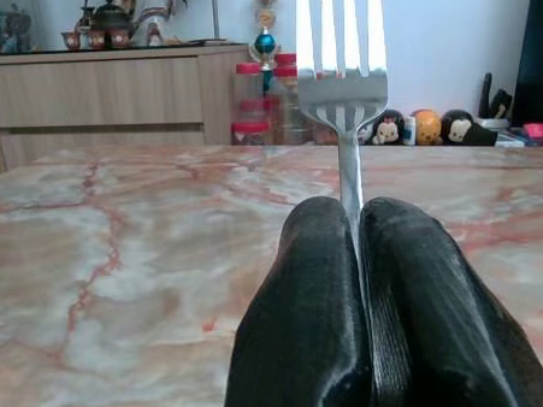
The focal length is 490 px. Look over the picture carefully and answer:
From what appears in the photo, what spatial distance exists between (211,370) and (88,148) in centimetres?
73.1

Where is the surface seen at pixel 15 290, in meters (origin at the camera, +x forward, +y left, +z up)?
(0.388, 0.208, -0.071)

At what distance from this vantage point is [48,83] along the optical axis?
1232 millimetres

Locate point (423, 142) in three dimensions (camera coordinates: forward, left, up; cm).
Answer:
(162.2, -50.6, 20.3)

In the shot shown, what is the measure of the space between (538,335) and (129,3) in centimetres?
153.1

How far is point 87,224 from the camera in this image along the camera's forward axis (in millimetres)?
533

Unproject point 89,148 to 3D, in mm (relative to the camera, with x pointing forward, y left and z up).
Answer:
(915, 343, 102)

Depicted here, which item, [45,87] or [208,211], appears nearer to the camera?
[208,211]

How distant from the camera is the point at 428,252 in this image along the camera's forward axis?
7.1cm

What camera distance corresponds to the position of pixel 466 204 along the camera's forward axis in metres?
0.558

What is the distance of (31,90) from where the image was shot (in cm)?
124.3

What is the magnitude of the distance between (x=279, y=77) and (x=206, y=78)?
306 millimetres

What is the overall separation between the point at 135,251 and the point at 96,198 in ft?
0.660

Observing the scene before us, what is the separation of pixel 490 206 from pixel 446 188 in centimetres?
7.8

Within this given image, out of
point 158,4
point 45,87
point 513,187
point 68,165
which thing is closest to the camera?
point 513,187

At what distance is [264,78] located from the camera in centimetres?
153.1

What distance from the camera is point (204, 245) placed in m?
0.467

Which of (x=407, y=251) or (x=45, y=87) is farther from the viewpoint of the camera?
(x=45, y=87)

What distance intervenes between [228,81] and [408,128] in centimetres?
63.7

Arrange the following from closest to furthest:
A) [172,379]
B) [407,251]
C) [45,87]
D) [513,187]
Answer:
[407,251] < [172,379] < [513,187] < [45,87]

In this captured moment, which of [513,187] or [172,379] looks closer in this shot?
[172,379]

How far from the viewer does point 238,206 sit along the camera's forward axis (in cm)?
57.5

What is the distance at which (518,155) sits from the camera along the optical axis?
798 millimetres
